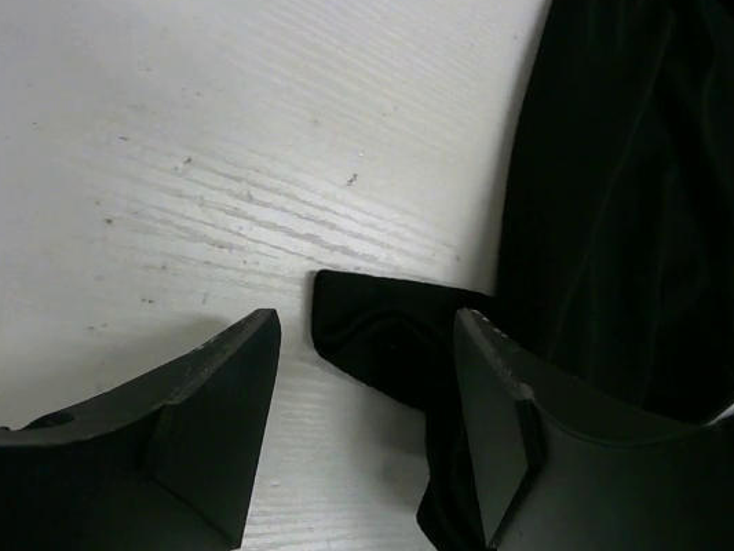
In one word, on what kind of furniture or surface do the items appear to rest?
Tabletop
Estimate the distance from the camera to the white table near (159, 131).
15.6 cm.
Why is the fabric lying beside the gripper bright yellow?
The fabric is not bright yellow; it is black.
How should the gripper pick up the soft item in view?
It should close gently on a raised fold or loose edge and lift slowly so that the material does not slip.
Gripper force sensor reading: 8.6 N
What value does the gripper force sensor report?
8.6 N
